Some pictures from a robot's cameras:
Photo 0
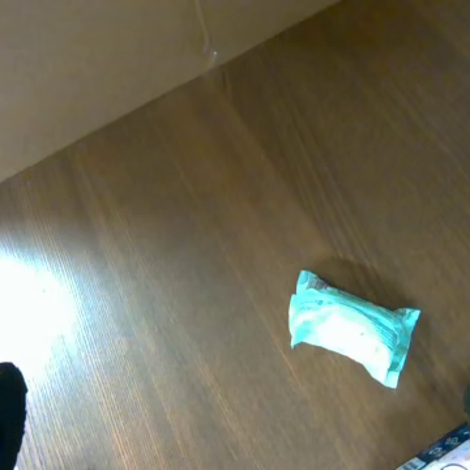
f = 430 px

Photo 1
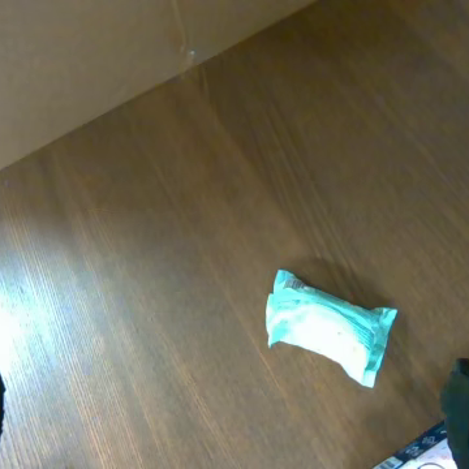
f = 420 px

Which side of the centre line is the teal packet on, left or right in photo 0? right
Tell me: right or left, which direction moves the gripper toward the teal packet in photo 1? right
